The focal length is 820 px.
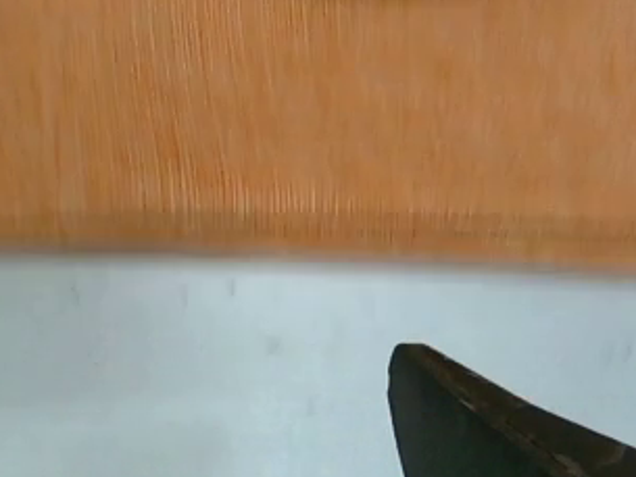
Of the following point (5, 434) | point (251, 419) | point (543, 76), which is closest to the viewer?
point (5, 434)

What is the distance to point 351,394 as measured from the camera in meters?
0.236

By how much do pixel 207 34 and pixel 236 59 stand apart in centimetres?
1.0

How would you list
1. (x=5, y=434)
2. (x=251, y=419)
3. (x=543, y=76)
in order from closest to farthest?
(x=5, y=434), (x=251, y=419), (x=543, y=76)

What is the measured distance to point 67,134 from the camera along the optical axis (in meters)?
0.198

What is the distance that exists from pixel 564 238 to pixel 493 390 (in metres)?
0.133

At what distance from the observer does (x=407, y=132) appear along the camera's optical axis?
0.231 meters

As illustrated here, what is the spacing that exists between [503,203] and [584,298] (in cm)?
5.3

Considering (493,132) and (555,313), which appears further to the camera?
(555,313)

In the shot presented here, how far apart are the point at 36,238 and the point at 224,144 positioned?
5.4 centimetres

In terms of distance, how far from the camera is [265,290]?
0.756 feet

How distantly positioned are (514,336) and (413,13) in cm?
10.0

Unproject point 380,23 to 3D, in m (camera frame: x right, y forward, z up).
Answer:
(0.017, 0.238, 0.061)

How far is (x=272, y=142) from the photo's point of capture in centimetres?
21.7

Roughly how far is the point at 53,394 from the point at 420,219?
10.8 centimetres

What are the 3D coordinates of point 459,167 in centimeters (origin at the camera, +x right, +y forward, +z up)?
(3.8, 23.3, 1.9)

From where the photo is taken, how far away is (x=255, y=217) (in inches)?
8.23

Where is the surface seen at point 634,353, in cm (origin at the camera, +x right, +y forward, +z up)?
(9.8, 27.0, -3.6)

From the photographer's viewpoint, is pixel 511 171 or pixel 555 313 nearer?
pixel 511 171

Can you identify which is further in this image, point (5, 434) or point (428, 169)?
point (428, 169)

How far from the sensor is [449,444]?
0.121 m

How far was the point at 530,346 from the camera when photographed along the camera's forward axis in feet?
0.843

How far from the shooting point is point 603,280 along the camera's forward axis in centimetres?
26.9
